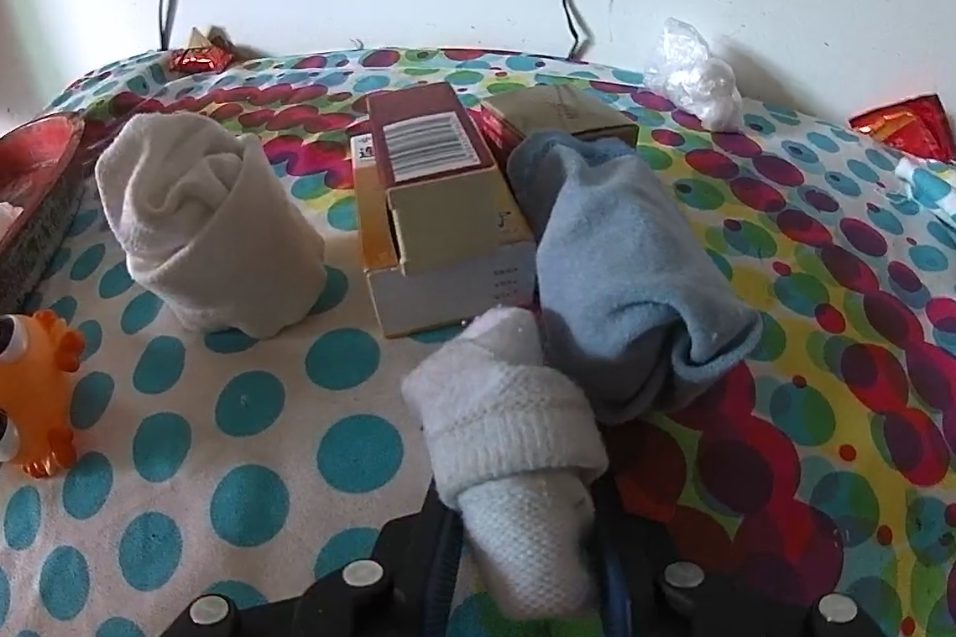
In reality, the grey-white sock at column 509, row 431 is 3 centimetres wide.
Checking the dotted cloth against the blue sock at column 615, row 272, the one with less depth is the blue sock.
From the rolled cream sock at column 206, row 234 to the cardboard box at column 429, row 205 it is 6 centimetres.
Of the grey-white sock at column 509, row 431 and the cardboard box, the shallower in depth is the grey-white sock.
